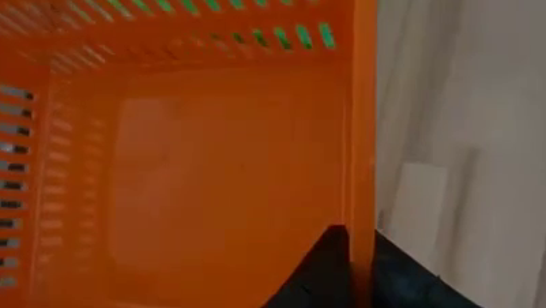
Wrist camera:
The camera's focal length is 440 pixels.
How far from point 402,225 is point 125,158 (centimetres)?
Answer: Approximately 27.9 centimetres.
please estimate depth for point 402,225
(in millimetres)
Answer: I'd say 400 millimetres.
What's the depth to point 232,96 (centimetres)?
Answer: About 18.8 centimetres from the camera.
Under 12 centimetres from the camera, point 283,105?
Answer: no
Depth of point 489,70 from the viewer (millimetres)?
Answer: 394 millimetres from the camera.
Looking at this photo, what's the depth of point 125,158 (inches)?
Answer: Roughly 7.9 inches from the viewpoint.
